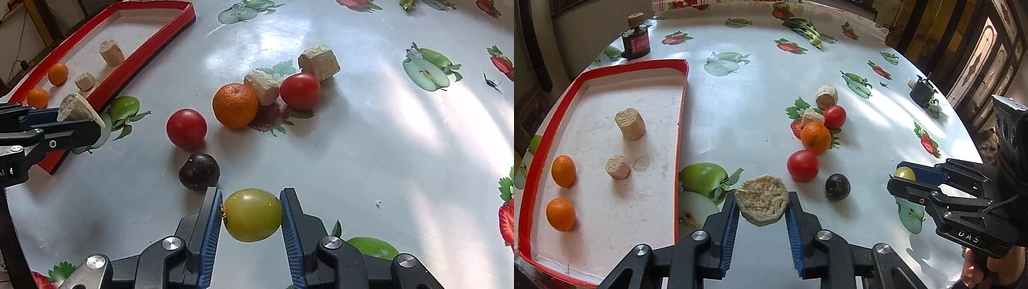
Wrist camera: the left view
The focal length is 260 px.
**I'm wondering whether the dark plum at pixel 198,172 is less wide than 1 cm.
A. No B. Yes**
A

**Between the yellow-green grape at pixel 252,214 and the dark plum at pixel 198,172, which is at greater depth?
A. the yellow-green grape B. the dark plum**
B

